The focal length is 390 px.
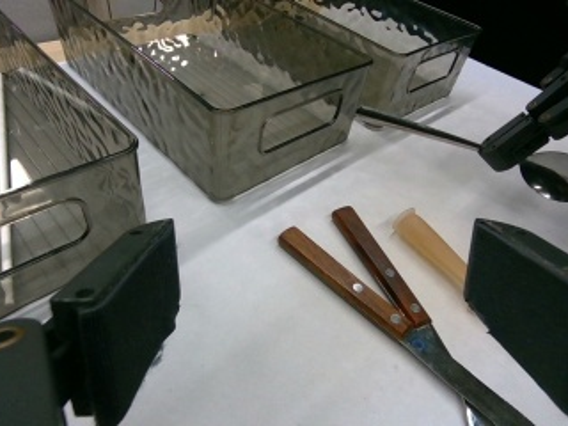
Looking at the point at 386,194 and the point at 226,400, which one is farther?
the point at 386,194

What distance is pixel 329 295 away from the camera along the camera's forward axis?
0.24 m

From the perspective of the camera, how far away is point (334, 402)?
19.2 centimetres

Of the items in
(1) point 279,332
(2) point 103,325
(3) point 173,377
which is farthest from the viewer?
(1) point 279,332

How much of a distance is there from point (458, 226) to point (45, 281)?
0.28m

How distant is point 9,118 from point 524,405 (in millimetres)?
408

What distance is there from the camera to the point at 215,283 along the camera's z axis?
232 mm

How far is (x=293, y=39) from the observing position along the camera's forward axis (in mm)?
355

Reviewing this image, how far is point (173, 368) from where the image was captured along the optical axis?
194 mm

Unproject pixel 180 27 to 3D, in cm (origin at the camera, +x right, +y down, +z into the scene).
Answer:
(-12.2, -21.8, 45.4)

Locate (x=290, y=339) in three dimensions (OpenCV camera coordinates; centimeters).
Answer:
(0.4, 7.0, 21.3)

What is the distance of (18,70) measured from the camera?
0.31 meters

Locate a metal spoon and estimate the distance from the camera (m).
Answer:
(558,174), 0.281 m

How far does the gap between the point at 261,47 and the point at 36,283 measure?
0.30 metres

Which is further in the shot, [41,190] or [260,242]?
[260,242]

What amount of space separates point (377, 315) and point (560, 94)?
0.662 feet

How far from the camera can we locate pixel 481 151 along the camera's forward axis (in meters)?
0.28

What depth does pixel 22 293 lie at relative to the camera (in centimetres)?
19.6
